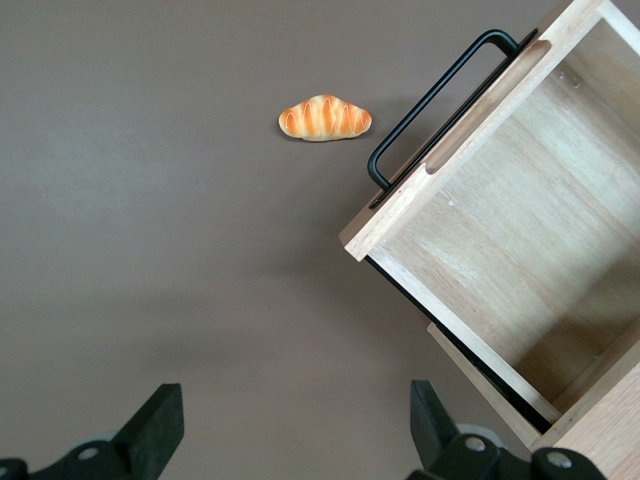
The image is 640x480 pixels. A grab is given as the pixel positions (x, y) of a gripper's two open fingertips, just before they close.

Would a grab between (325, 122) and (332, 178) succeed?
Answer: No

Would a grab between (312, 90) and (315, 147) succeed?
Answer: Yes

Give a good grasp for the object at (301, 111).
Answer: [[328, 88], [333, 146]]

